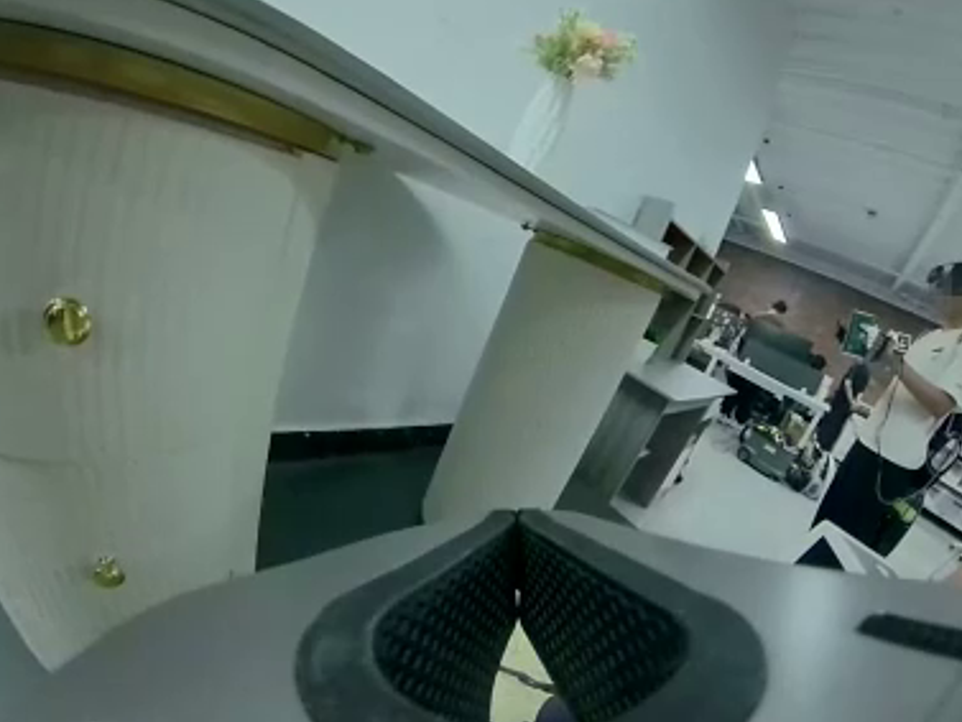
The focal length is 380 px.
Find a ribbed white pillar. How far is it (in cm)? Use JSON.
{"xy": [570, 327], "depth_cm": 64.3}
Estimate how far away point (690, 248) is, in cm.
148.9
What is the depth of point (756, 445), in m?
3.29
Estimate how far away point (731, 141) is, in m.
1.63
